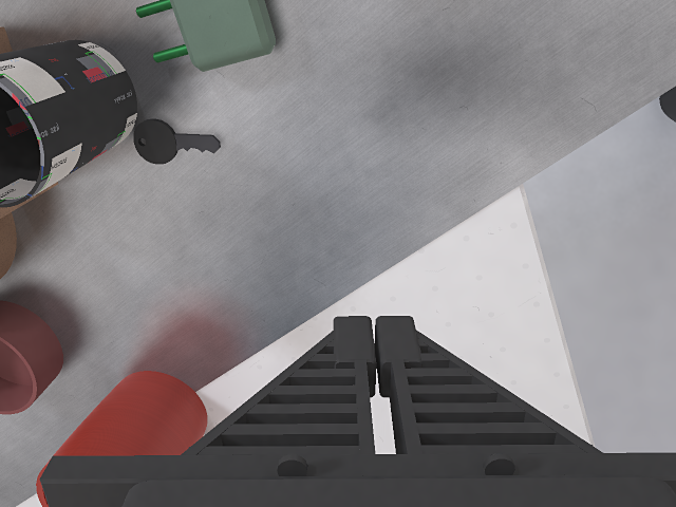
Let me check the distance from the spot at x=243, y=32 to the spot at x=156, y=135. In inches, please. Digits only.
2.8

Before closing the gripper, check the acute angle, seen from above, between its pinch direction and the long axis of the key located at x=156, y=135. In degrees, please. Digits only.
9

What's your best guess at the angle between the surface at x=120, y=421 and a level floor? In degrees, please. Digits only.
87

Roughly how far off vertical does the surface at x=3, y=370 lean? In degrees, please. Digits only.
90

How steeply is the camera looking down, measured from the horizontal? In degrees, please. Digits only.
61

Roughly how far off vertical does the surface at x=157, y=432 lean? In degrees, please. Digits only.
4

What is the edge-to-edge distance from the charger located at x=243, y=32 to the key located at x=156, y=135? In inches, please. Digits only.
1.1

